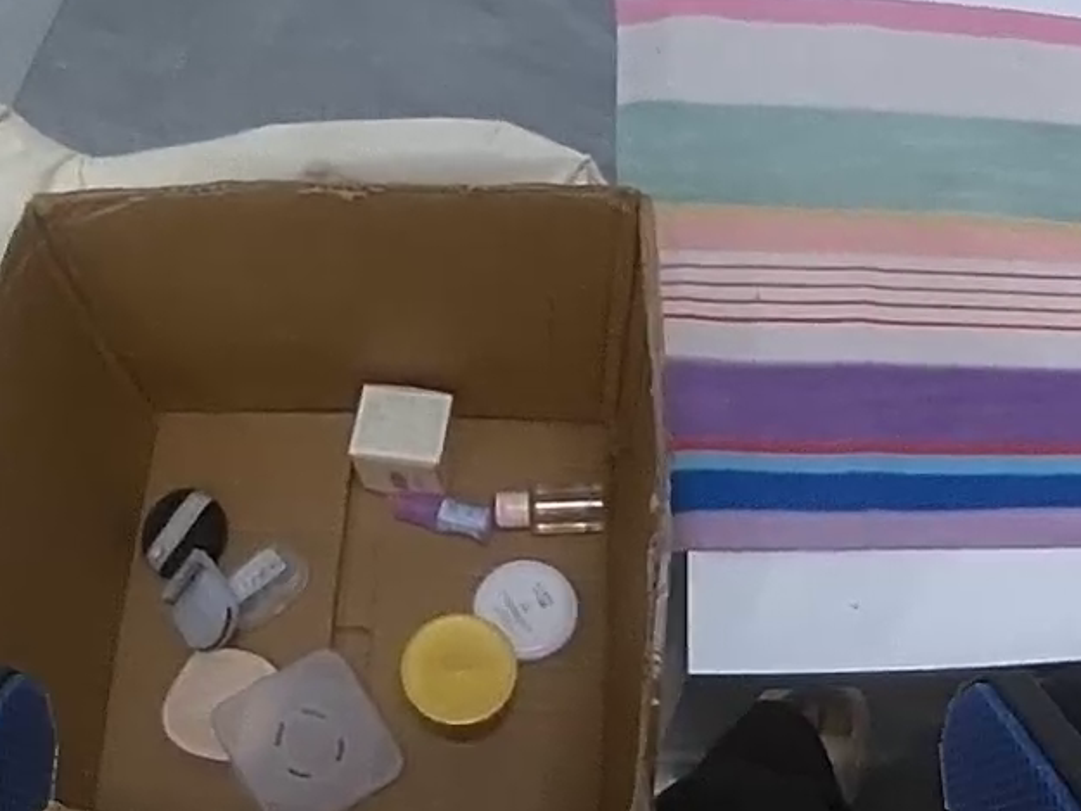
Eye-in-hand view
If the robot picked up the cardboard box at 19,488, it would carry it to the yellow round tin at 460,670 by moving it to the right in the frame.
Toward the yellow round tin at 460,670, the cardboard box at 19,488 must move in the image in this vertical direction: down.
